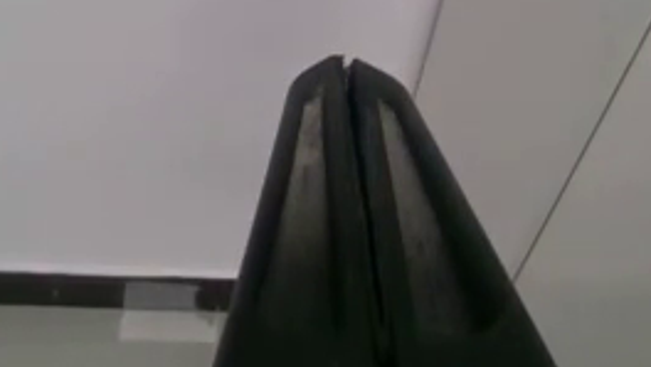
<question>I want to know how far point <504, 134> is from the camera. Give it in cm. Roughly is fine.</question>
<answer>It's roughly 55 centimetres from the lens.</answer>
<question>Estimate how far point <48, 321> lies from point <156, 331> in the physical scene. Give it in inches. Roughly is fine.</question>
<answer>approx 5 inches</answer>
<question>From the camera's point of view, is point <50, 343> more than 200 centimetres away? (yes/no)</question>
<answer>No</answer>
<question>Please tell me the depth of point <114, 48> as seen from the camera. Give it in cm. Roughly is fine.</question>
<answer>72 centimetres.</answer>
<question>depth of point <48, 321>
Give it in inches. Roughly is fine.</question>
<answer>It's roughly 40 inches from the lens.</answer>
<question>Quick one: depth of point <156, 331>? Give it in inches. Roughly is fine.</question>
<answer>Approximately 41 inches.</answer>
